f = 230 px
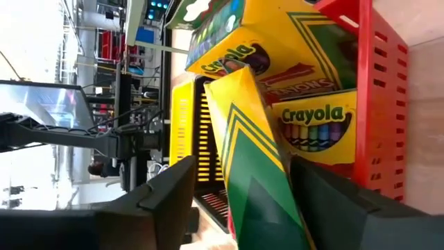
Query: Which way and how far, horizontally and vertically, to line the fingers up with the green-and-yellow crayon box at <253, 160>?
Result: 0.1 in to the right, 0.4 in up
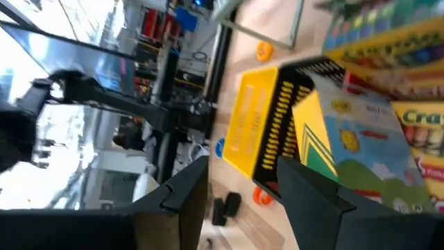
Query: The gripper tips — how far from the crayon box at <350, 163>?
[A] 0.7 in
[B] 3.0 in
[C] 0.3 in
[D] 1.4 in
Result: B
